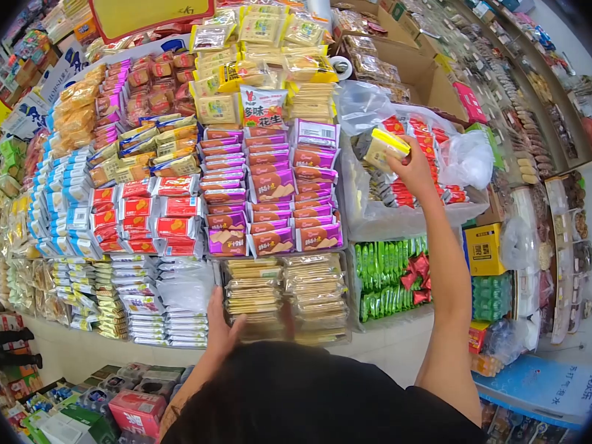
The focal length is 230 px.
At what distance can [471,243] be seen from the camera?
123.6 cm

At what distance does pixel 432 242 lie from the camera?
349 mm

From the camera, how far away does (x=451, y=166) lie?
0.480 metres

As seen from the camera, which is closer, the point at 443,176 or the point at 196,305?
the point at 196,305

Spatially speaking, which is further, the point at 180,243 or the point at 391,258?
the point at 391,258

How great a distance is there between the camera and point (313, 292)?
1.605 ft

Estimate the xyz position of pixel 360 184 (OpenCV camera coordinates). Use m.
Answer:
(0.133, -0.079, 0.458)

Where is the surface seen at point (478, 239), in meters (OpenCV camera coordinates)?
(1.223, 0.110, 1.158)

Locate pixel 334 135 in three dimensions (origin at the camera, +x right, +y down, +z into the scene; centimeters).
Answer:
(7.5, -17.2, 42.3)

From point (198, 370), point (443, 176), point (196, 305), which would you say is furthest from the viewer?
point (443, 176)

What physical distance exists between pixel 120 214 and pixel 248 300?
1.074ft

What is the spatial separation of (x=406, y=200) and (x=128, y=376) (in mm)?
1751

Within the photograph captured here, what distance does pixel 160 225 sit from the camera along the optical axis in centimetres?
37.0

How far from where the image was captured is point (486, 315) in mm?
1052

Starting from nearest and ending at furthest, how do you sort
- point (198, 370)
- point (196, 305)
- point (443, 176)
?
point (198, 370) < point (196, 305) < point (443, 176)

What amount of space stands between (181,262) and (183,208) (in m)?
0.170

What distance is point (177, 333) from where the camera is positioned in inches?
18.63

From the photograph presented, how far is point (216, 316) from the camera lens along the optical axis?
16.50 inches

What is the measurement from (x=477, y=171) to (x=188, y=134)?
72.5 centimetres

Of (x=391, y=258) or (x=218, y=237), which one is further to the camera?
(x=391, y=258)

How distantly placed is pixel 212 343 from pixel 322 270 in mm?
288

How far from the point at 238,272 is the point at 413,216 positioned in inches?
16.21

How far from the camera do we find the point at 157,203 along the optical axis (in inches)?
15.04
